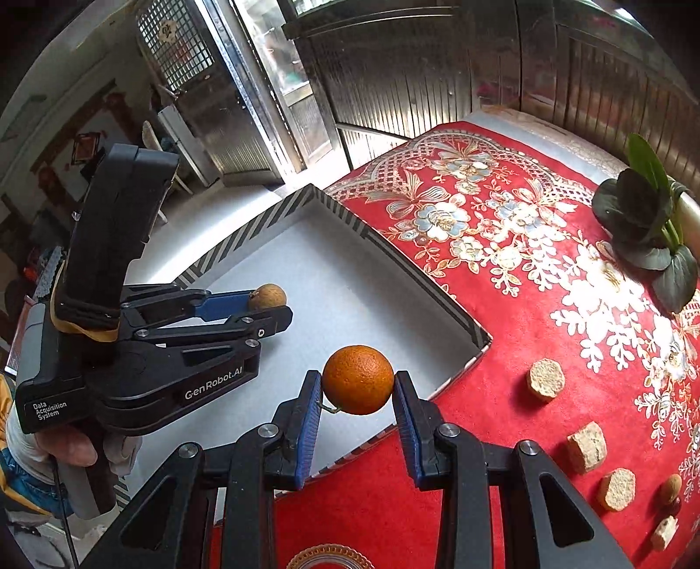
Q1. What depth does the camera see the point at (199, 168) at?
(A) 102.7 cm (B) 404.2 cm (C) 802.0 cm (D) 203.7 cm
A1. D

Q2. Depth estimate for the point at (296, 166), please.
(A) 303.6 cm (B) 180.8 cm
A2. B

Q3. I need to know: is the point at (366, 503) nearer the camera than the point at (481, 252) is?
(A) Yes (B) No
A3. A

